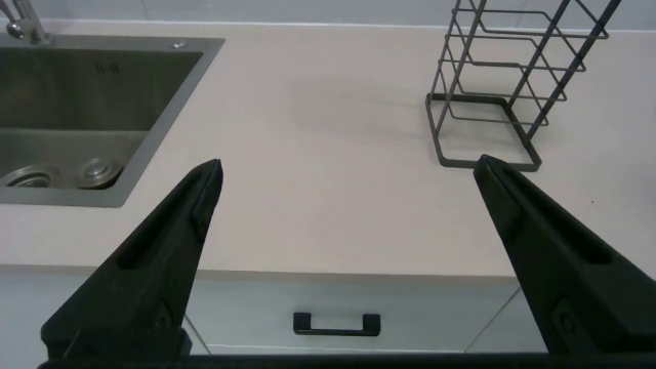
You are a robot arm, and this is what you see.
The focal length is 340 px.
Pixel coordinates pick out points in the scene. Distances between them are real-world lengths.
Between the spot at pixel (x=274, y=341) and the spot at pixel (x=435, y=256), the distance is 256mm.
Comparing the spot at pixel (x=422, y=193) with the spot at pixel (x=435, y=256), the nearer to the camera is the spot at pixel (x=435, y=256).
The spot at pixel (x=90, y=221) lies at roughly 327mm from the camera.
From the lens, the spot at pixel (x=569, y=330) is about 80mm away.
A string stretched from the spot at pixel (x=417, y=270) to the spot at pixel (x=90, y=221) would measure 317mm.
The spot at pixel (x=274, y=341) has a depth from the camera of 440mm.
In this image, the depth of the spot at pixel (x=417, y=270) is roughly 298mm.
